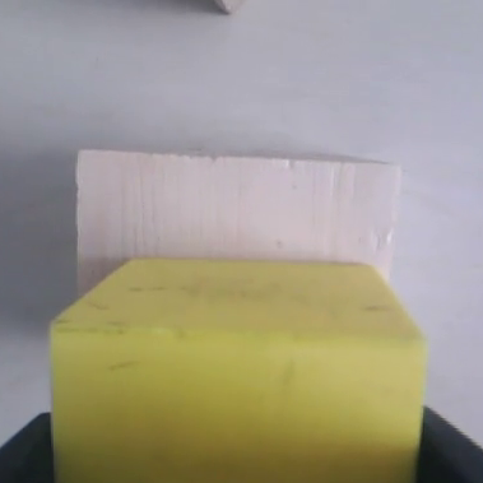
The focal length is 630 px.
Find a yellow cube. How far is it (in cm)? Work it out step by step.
Pixel: (240, 398)
Endpoints: (54, 435), (418, 435)
Span in the image = 418 - 54 = 364 px
Physical span ≈ 5.5 cm
Distance = focal length * physical span / span in the image = 630 * 5.5 / 364 = 9.5 cm
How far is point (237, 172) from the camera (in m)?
0.154
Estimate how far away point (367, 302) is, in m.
0.115
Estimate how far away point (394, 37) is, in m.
0.218
